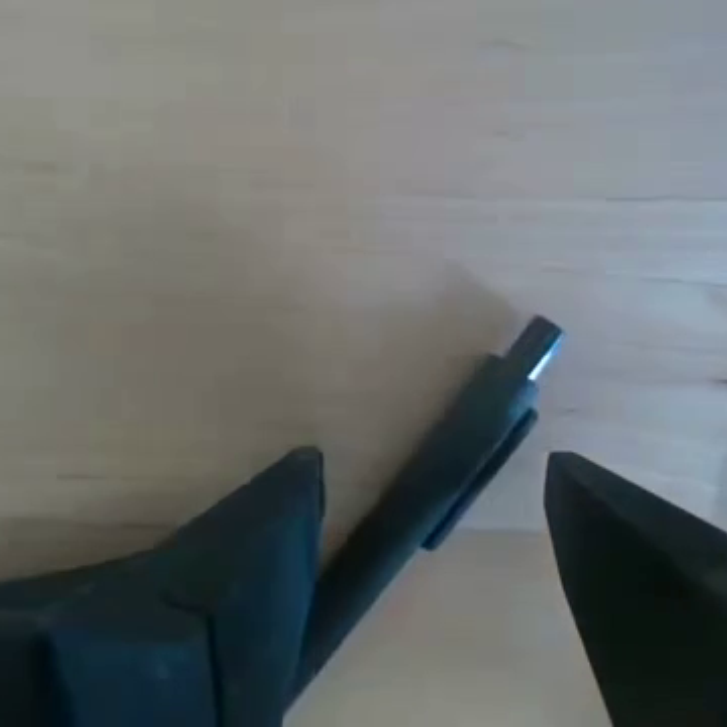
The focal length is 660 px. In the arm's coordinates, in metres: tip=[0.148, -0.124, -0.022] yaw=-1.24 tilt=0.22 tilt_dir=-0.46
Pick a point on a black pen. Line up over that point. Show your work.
Black pen: pixel (471, 455)
Spot straight below the gripper: (444, 475)
Offset right in the picture ≈ 0.000 m
Offset up in the picture ≈ 0.007 m
Picture right, in the arm's axes = (cos(yaw), sin(yaw)) = (cos(-1.24), sin(-1.24)) = (0.325, -0.946)
Picture up, in the arm's axes = (-sin(yaw), cos(yaw)) = (0.946, 0.325)
Move = offset right × picture right + offset up × picture up = 0.000 × (0.325, -0.946) + 0.007 × (0.946, 0.325) = (0.007, 0.002) m
New position = tip + move = (0.148, -0.124) + (0.007, 0.002) = (0.155, -0.122) m
Length of the move = √(0.007² + 0.002²) = 0.007 m
Lined up before the move (within 0.02 m)? 0.007 < 0.02, so yes
